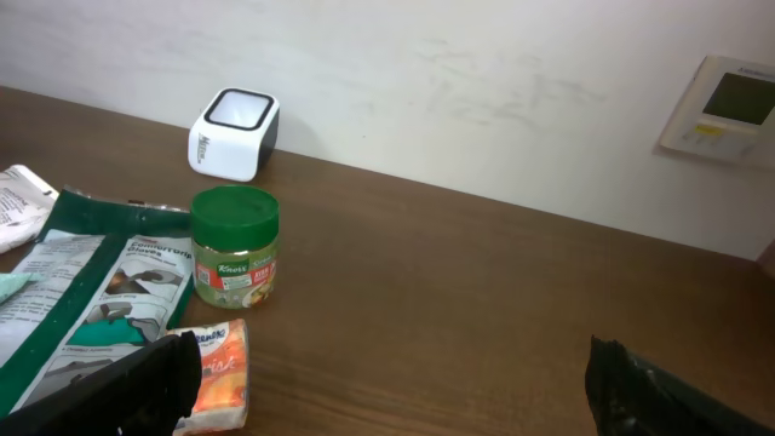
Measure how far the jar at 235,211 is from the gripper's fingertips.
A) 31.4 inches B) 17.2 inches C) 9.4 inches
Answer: C)
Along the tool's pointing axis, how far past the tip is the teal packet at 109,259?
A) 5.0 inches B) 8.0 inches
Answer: B)
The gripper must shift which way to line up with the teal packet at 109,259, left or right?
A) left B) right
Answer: A)
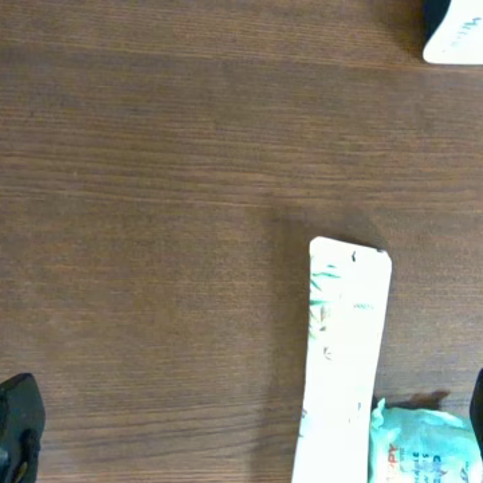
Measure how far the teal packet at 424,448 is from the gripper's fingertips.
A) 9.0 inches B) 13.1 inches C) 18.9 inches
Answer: A)
